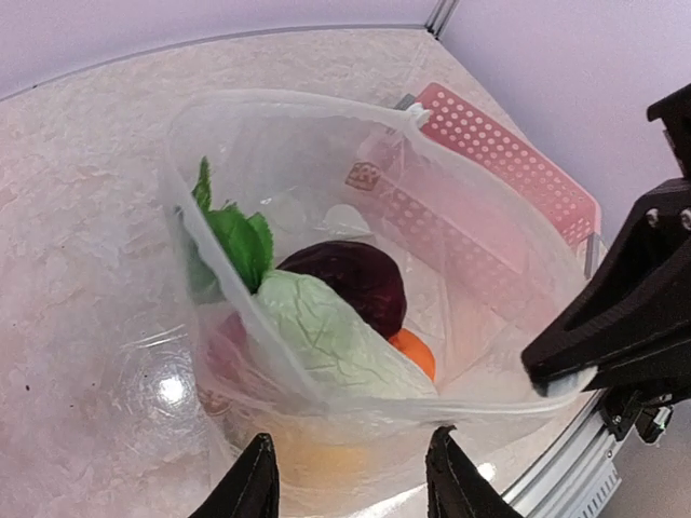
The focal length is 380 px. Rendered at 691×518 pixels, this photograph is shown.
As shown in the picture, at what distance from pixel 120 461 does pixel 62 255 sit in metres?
0.202

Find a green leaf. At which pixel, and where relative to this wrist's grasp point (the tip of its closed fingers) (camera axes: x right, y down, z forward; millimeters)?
(240, 240), offset (-42, -58, 50)

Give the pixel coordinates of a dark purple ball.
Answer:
(356, 278)

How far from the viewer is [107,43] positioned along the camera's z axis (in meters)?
0.427

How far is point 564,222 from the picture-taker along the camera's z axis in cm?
48.3

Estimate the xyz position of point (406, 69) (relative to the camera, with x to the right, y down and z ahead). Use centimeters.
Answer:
(10.2, -32.3, 58.8)

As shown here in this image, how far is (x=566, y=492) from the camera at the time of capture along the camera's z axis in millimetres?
327

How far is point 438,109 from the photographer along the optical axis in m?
0.470

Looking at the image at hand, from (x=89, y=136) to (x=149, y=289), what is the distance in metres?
0.222

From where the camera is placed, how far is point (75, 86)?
0.392 m

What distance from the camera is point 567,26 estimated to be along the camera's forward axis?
507 mm

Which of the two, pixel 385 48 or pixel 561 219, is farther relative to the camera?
pixel 385 48

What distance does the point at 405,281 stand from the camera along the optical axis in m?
0.392

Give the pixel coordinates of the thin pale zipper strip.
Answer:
[475,406]

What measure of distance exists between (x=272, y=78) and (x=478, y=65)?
1.535ft

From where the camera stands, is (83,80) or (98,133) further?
(83,80)

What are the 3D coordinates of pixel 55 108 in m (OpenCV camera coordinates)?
(-0.380, -0.198, 0.370)

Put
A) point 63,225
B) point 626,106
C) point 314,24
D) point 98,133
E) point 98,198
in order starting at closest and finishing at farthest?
1. point 63,225
2. point 98,198
3. point 98,133
4. point 626,106
5. point 314,24

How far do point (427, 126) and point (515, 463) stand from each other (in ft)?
1.428

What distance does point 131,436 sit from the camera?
255mm
